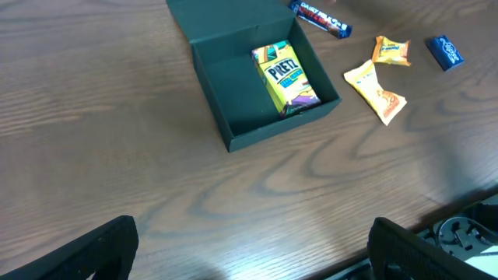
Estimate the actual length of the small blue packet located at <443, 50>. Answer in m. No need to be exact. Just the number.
0.08

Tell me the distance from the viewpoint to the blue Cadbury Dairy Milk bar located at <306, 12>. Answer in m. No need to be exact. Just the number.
0.54

